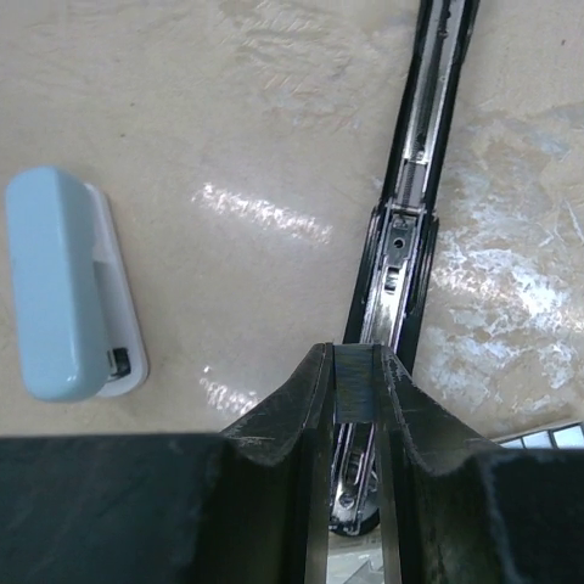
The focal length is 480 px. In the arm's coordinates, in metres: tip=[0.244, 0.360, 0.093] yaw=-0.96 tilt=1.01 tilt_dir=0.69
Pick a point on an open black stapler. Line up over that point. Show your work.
Open black stapler: pixel (411, 183)
Where the gripper would land: (355, 357)
Offset right in the image ≈ 0.018 m
Offset up in the image ≈ 0.076 m
Image right, in the arm's axes = (cos(yaw), sin(yaw)) = (cos(-0.96), sin(-0.96)) = (0.574, -0.819)
Image up, in the arm's axes = (-sin(yaw), cos(yaw)) = (0.819, 0.574)
Move = offset right * image right + offset up * image up = 0.018 * (0.574, -0.819) + 0.076 * (0.819, 0.574) = (0.073, 0.029) m
Goal = tip + move = (0.244, 0.360) + (0.073, 0.029) = (0.317, 0.389) m
Distance to move = sqrt(0.073^2 + 0.029^2) = 0.079 m
Lined up to begin with (within 0.02 m)? 0.079 >= 0.02, so no
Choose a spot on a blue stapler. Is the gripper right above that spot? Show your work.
Blue stapler: pixel (63, 286)
Where the gripper would land: (355, 357)
Offset right in the image ≈ -0.123 m
Offset up in the image ≈ 0.029 m
Image right, in the arm's axes = (cos(yaw), sin(yaw)) = (cos(-0.96), sin(-0.96)) = (0.574, -0.819)
Image up, in the arm's axes = (-sin(yaw), cos(yaw)) = (0.819, 0.574)
Move = offset right * image right + offset up * image up = -0.123 * (0.574, -0.819) + 0.029 * (0.819, 0.574) = (-0.047, 0.117) m
Goal = tip + move = (0.244, 0.360) + (-0.047, 0.117) = (0.197, 0.477) m
Distance to move = sqrt((-0.047)^2 + 0.117^2) = 0.126 m
Lined up (within 0.02 m)? 0.126 >= 0.02, so no
